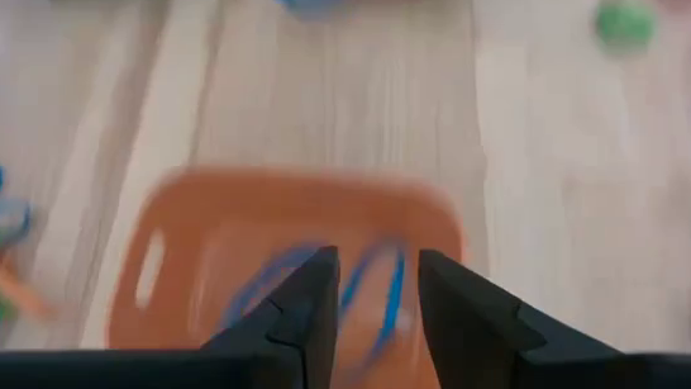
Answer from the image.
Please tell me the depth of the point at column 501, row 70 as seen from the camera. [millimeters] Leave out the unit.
279
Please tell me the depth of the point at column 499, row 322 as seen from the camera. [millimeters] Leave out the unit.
67
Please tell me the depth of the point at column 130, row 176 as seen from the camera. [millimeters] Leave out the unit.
272
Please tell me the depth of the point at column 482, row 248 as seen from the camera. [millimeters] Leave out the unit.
236
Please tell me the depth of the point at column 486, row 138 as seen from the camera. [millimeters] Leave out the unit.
261
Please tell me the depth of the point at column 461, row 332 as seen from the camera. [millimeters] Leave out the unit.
79
